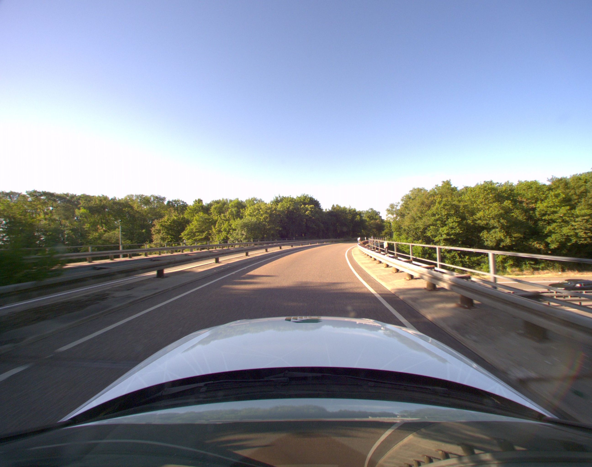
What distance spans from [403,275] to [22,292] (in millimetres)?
9067

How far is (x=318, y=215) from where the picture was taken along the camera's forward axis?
61887 millimetres

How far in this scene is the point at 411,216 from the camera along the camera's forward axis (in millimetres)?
45620

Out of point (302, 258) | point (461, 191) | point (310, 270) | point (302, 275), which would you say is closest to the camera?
point (302, 275)

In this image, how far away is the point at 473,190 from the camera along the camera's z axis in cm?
4067

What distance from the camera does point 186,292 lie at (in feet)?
19.0

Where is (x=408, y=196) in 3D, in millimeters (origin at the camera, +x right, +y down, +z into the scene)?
(23490, -7686, 47833)

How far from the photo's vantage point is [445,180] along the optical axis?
59.3 meters

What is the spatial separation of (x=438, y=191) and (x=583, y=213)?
76.2ft

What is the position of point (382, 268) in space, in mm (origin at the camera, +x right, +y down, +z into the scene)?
(3484, 1514, 9370)

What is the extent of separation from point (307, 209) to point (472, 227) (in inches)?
1428

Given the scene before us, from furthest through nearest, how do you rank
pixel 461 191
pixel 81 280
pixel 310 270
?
1. pixel 461 191
2. pixel 310 270
3. pixel 81 280

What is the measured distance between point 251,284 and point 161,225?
59.3 metres

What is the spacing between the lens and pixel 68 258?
438cm

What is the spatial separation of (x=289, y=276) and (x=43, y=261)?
6.13 meters

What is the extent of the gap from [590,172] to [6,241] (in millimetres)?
73868

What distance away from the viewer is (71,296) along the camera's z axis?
567 cm

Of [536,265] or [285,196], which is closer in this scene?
[536,265]

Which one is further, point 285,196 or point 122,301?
point 285,196

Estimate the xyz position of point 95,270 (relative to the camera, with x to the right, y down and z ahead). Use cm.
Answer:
(-517, 96, 558)

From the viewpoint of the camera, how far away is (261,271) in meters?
9.30

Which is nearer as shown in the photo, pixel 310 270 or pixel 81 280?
pixel 81 280

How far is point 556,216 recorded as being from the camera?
115 feet
